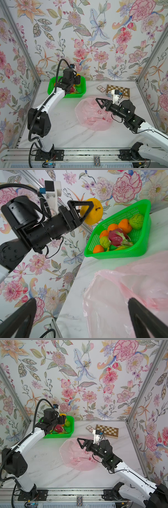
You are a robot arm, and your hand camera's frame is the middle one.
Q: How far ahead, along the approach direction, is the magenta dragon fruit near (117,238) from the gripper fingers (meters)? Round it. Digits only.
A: 0.37
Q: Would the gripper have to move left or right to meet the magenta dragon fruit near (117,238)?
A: right
